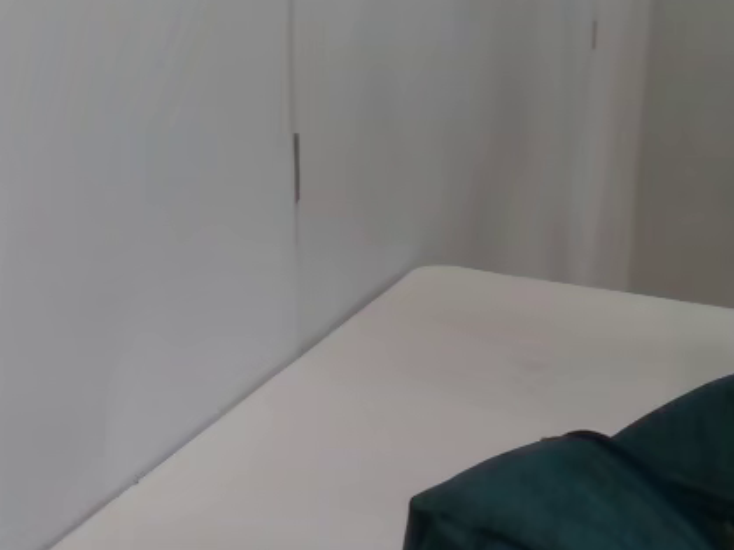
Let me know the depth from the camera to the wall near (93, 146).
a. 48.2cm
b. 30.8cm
a.
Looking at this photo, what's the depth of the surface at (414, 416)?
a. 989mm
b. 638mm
b.
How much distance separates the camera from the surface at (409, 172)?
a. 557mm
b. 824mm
b.
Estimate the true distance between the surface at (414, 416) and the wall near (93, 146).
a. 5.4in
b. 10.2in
b.
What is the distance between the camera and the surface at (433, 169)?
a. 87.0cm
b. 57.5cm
a.
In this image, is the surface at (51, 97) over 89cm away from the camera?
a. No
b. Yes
a.
